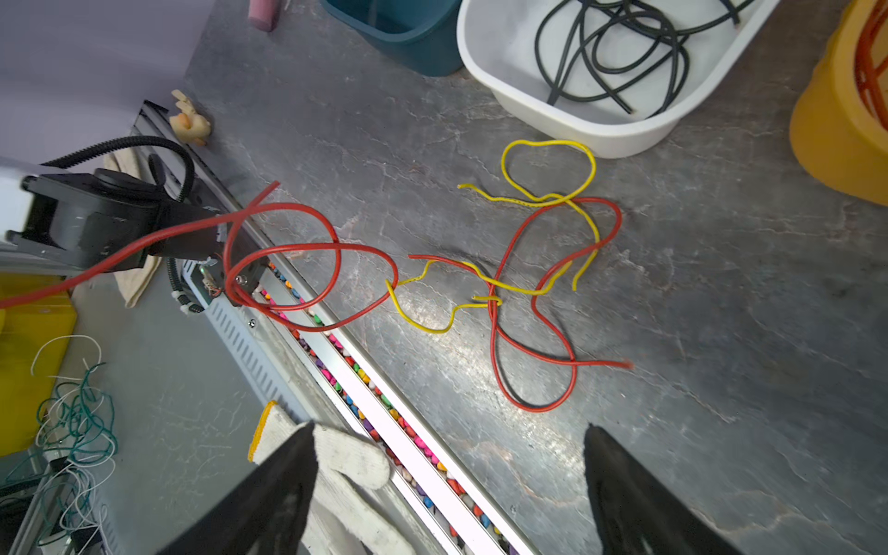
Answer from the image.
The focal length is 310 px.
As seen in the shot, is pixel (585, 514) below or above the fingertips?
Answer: below
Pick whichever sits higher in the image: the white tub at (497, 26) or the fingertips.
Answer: the white tub at (497, 26)
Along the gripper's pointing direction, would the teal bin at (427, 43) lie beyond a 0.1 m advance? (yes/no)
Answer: yes
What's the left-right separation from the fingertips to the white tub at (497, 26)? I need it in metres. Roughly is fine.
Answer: right by 0.04
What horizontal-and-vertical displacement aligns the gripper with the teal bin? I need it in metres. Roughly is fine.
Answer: left by 0.01, then up by 0.12
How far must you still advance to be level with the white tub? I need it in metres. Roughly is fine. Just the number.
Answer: 0.23
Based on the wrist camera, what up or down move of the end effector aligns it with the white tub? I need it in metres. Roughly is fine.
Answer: up by 0.13
